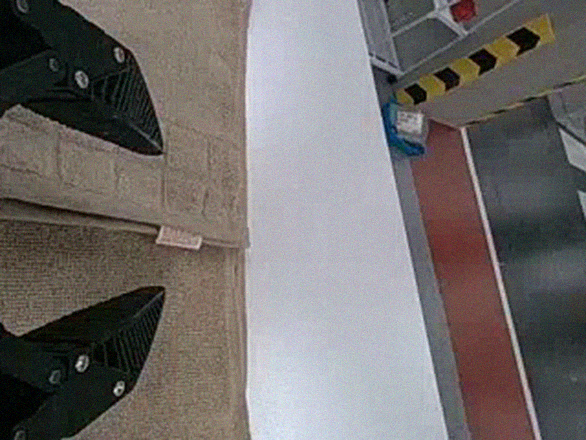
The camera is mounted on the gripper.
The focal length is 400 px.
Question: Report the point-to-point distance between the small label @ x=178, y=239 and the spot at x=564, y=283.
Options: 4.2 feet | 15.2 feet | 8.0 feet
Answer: 15.2 feet

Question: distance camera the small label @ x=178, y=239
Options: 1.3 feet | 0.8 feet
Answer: 0.8 feet

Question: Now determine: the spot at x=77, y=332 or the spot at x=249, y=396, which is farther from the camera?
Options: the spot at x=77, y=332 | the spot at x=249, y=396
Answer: the spot at x=249, y=396

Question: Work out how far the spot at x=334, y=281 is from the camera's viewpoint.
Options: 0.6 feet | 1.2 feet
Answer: 1.2 feet

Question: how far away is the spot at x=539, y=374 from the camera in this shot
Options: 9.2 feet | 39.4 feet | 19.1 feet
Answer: 9.2 feet

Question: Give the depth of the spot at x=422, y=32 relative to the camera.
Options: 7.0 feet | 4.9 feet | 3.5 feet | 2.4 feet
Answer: 7.0 feet

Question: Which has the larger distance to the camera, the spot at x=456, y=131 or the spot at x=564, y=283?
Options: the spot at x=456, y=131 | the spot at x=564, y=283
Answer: the spot at x=564, y=283

